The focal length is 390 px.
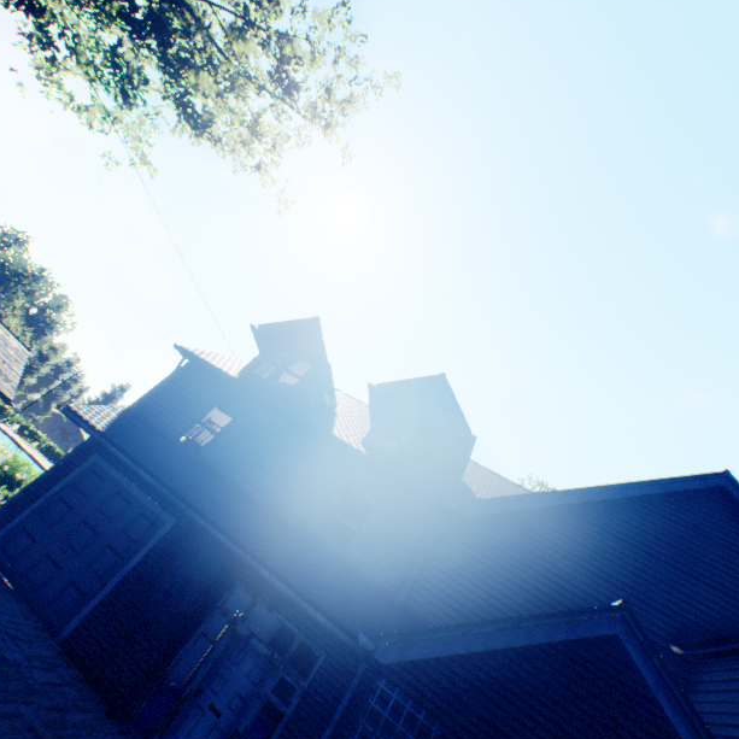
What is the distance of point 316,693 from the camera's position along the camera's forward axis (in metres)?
7.42

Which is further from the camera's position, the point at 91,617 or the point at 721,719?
the point at 91,617

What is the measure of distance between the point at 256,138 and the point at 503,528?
14152 millimetres

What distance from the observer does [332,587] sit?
312 inches

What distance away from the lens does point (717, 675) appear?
6.75 m

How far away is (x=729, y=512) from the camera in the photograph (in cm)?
937

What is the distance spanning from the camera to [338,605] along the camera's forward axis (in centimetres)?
749

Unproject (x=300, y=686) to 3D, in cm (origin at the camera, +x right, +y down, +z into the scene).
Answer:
(-133, 615, 748)

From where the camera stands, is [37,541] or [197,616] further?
[37,541]

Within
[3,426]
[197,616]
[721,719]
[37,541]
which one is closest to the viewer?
[721,719]

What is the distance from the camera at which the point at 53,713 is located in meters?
6.07

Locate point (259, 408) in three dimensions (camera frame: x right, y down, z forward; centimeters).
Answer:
(-335, 121, 1185)

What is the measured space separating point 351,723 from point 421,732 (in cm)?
273

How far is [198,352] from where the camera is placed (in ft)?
44.0

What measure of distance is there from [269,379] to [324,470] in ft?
13.2

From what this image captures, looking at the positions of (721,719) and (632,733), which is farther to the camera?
(721,719)

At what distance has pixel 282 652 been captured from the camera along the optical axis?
52.5ft

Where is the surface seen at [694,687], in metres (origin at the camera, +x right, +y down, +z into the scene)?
(6.10, 5.98, 7.14)

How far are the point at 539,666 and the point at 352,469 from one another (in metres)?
5.87

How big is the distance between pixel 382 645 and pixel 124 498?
8115 millimetres

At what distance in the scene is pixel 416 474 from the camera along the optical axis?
10504 millimetres

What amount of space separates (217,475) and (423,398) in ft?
20.8

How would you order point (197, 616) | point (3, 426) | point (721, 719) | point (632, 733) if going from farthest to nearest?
point (3, 426) > point (197, 616) > point (721, 719) > point (632, 733)
